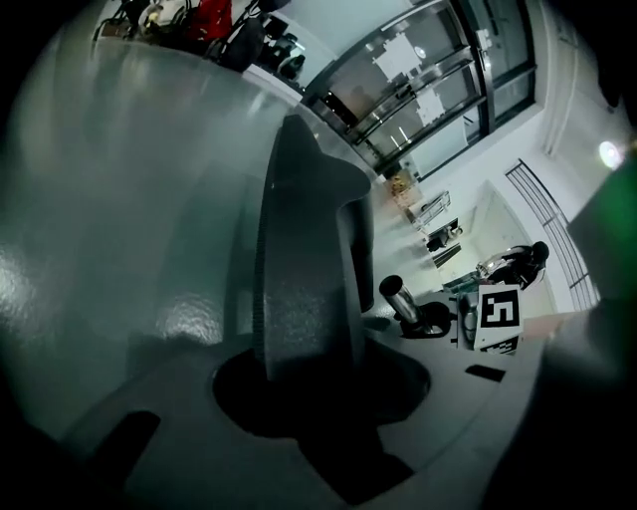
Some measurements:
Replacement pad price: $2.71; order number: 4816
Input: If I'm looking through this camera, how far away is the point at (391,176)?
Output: ~237cm.
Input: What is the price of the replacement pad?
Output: $2.71
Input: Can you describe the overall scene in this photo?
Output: This is a dim, tilted fisheye view of an indoor room with a glossy, pale floor and large dark-framed glass panels. A big dark gripper part fills the middle, with a short metallic cylinder and a black-and-white square marker to its right. Various items, including something red, are along the top left edge.
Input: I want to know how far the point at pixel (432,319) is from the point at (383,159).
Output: ~271cm.
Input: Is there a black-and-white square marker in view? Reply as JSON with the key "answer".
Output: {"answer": "yes"}
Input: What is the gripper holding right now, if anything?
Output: Nothing that can be clearly seen
